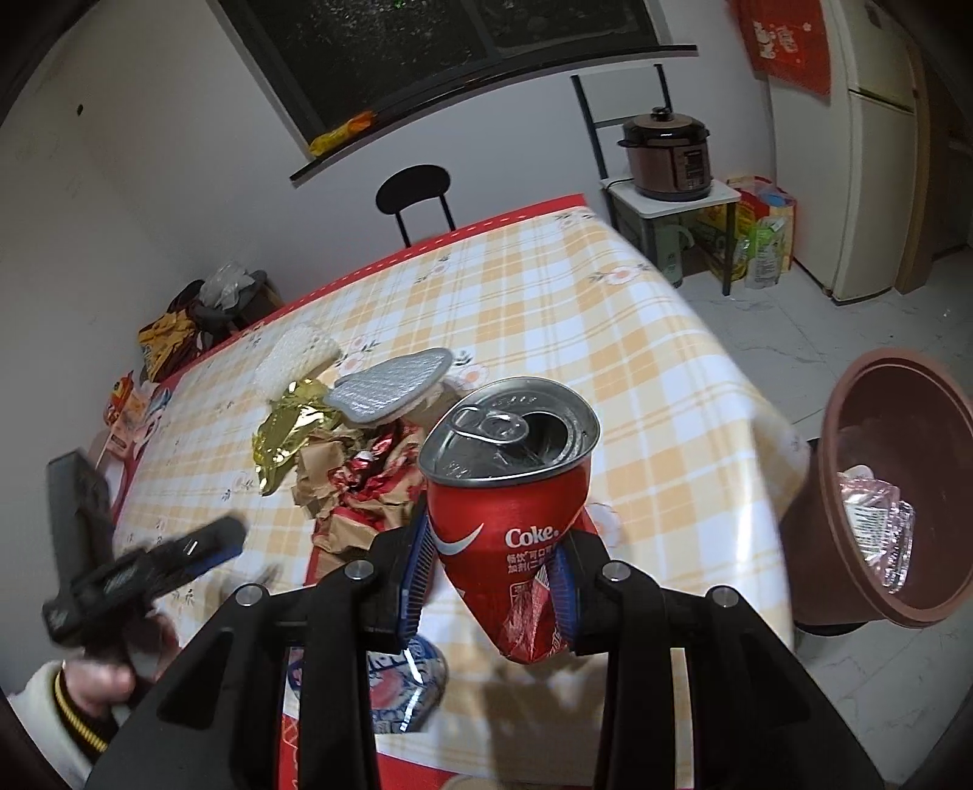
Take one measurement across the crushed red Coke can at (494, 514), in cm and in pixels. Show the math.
Physical span ≈ 3.8 cm
Opposite edges: (427, 504), (570, 526)
Span in pixels = sqrt((570 - 427)^2 + (526 - 504)^2) = 145 px
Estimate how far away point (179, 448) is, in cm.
53.4
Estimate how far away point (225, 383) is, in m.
0.583
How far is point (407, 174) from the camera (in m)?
0.895
